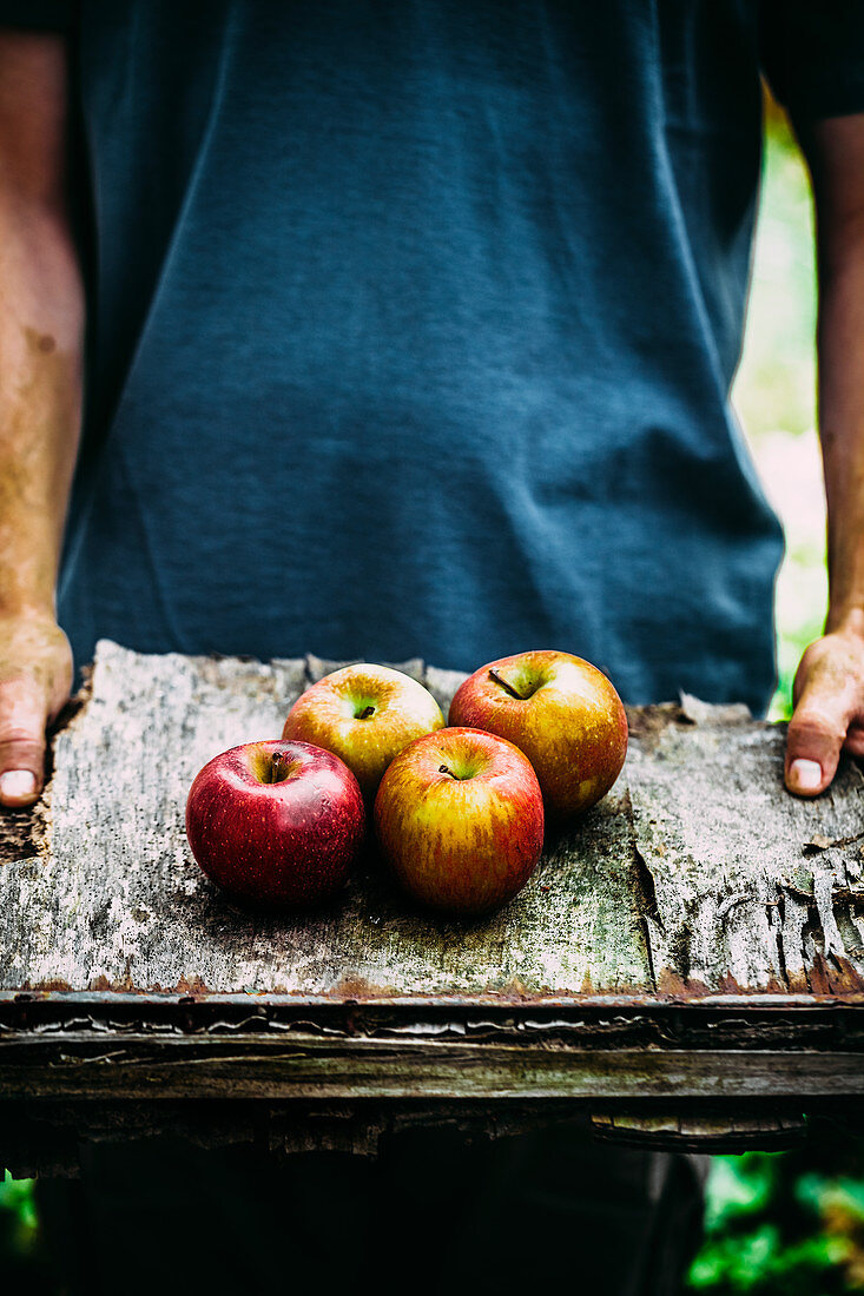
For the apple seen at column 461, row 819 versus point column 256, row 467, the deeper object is point column 256, row 467.
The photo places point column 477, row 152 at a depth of twenty-nine inches.
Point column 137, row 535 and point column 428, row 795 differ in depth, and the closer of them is point column 428, row 795.
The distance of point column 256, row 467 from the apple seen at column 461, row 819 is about thirteen inches.
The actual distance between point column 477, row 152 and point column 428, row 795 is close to sixteen inches.
